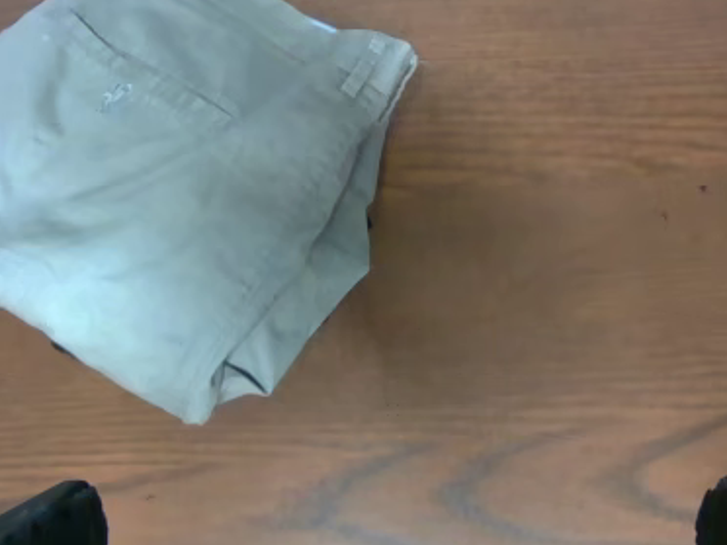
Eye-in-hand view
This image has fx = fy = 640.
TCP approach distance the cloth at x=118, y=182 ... 26.1 centimeters
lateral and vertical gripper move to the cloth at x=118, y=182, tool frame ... left 15.4 centimeters and down 2.7 centimeters
